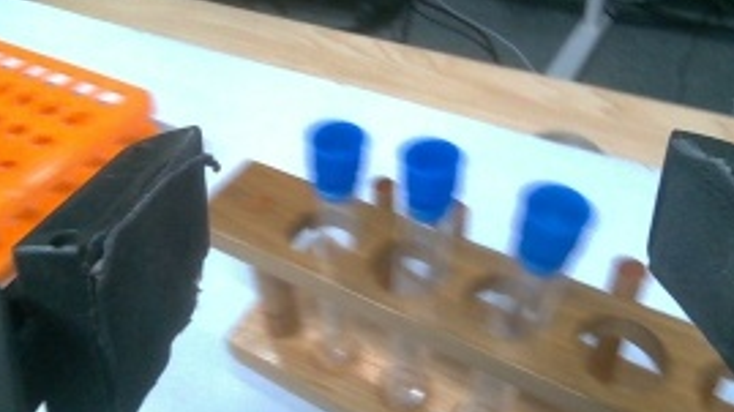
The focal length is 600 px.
Question: open gripper how much for the blue cap at pixel (558, 208) (millimeters)?
Answer: approximately 12 mm

Question: What's the depth of the blue cap at pixel (558, 208) in this frame (millimeters)?
Answer: approximately 137 mm

Question: how long the blue cap at pixel (558, 208) in real life
Report lengths in millimeters.
Answer: approximately 21 mm

